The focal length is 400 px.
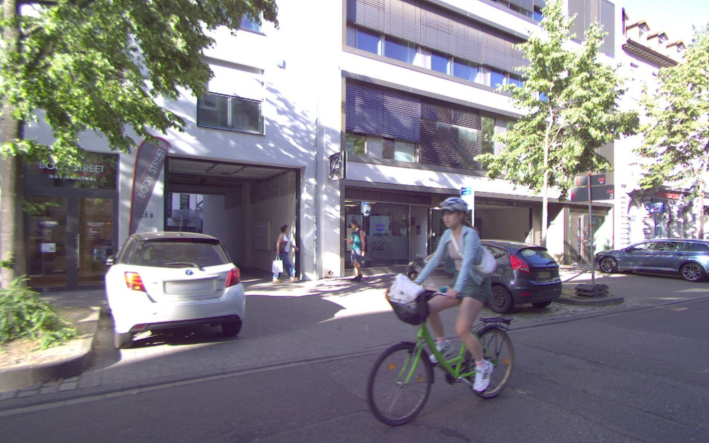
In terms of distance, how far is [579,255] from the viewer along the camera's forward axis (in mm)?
20805

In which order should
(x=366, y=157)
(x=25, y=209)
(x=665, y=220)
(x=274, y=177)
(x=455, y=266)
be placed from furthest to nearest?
(x=665, y=220) → (x=274, y=177) → (x=366, y=157) → (x=25, y=209) → (x=455, y=266)

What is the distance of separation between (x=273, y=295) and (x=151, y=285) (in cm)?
429

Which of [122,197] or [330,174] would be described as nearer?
[122,197]

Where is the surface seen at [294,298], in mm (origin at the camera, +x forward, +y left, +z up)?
(8907, 1350, -1663)

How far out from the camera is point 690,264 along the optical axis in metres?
14.2

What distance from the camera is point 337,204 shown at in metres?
13.4

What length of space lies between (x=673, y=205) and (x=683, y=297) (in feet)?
69.0

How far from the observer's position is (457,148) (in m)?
17.0

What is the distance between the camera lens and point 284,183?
47.5ft

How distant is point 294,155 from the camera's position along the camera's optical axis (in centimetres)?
1277

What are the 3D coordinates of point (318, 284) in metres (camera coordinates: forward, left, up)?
(11.11, 1.00, -1.68)

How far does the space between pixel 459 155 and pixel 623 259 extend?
25.0 feet

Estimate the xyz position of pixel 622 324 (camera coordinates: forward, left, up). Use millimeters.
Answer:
(6983, -4709, -1741)

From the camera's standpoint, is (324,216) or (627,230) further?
(627,230)

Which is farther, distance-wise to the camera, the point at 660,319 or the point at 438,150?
the point at 438,150

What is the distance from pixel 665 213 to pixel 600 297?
73.9ft

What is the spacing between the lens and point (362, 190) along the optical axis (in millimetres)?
14305

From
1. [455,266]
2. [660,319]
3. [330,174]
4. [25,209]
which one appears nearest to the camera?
[455,266]

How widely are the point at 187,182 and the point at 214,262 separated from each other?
15800 mm

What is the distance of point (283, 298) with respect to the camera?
29.4ft

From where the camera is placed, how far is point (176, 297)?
5.25 meters

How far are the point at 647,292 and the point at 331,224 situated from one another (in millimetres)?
9146
